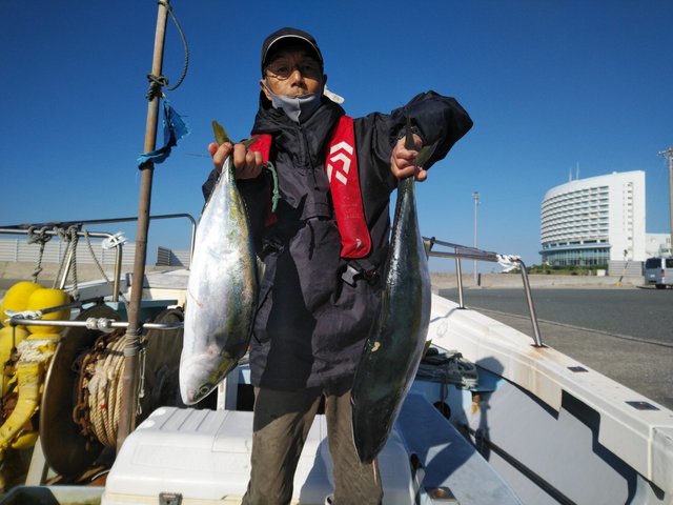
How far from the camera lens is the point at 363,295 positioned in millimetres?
2020

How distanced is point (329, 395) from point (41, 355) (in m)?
2.66

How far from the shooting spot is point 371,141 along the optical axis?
6.99ft

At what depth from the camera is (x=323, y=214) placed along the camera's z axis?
2068 mm

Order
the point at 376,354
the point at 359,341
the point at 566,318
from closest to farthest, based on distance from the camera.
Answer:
the point at 376,354, the point at 359,341, the point at 566,318

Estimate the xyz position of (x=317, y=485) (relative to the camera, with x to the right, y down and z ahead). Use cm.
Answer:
(-11, 133, 228)

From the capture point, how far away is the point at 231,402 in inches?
151

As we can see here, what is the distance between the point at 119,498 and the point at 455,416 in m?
3.23

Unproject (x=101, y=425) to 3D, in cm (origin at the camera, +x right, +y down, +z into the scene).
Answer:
(-196, 144, 332)

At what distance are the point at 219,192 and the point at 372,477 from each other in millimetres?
1603

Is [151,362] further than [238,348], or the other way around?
[151,362]

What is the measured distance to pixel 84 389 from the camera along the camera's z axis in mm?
3336

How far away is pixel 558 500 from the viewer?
9.82 ft

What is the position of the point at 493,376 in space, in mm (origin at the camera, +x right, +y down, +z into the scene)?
(1708, 1343, 4328)

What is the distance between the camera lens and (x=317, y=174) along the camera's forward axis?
2.14m

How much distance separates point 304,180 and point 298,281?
54 centimetres

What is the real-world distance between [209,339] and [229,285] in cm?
24

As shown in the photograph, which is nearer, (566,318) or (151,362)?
(151,362)

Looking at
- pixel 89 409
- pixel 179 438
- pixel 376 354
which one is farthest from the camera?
pixel 89 409

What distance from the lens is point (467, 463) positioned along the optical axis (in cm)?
253

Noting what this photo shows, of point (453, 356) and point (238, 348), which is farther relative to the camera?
point (453, 356)

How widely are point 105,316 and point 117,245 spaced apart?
72 cm

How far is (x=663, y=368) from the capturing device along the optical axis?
23.5ft
